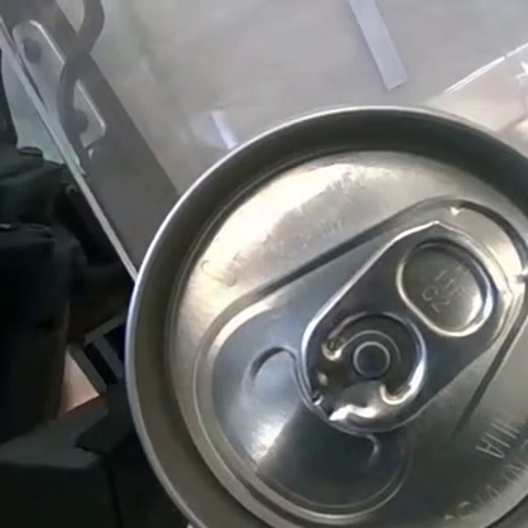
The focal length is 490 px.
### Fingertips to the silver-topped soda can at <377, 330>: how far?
The gap is 4.1 cm.

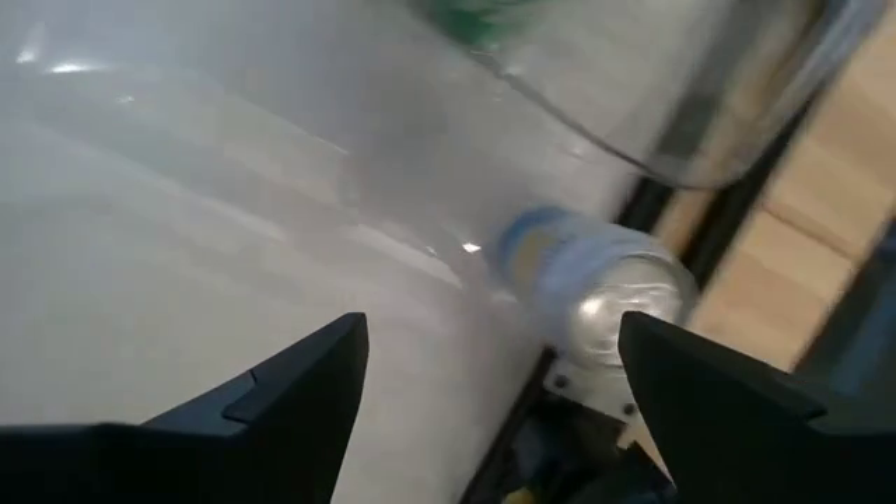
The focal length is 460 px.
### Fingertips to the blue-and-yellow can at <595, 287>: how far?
The gap is 9.7 cm.

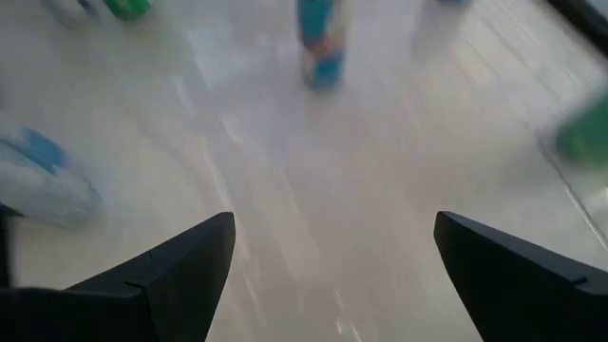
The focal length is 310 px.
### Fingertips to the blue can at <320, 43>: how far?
The gap is 25.3 cm.

